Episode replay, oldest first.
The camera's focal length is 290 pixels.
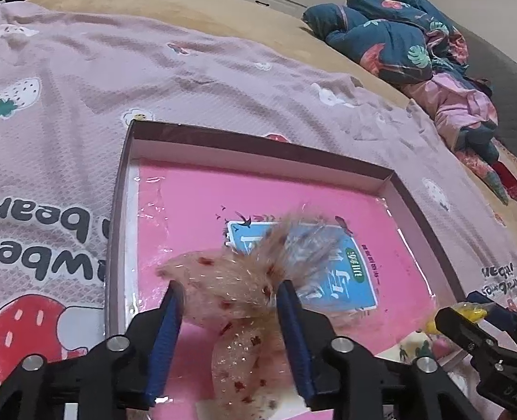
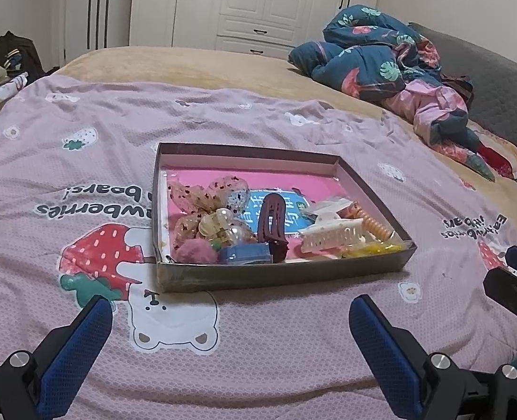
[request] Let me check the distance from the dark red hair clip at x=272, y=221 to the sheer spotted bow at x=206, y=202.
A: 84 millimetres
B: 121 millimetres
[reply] A
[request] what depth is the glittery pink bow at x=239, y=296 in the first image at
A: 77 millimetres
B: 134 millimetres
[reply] B
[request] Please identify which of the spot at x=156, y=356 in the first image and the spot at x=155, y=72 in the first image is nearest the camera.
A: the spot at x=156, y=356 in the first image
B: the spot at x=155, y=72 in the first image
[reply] A
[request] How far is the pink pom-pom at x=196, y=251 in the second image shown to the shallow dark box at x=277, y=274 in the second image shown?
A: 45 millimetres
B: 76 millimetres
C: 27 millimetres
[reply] B
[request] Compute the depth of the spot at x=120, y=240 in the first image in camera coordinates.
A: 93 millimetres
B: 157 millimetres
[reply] B
